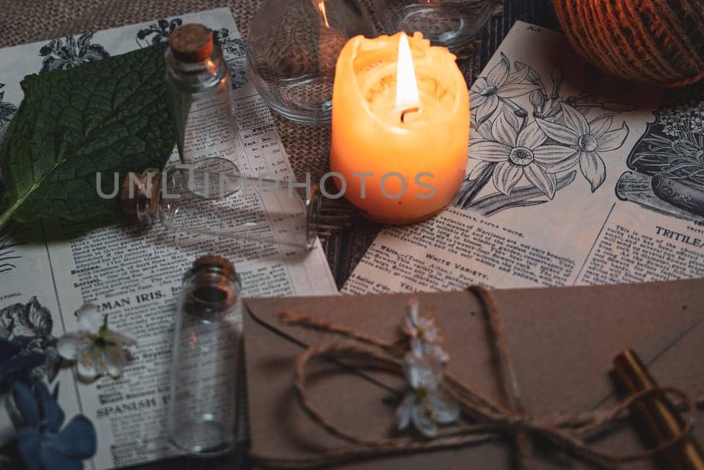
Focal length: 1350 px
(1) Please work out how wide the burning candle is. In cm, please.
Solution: 5.0
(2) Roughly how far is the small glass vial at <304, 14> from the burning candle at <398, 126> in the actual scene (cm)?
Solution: 7.6
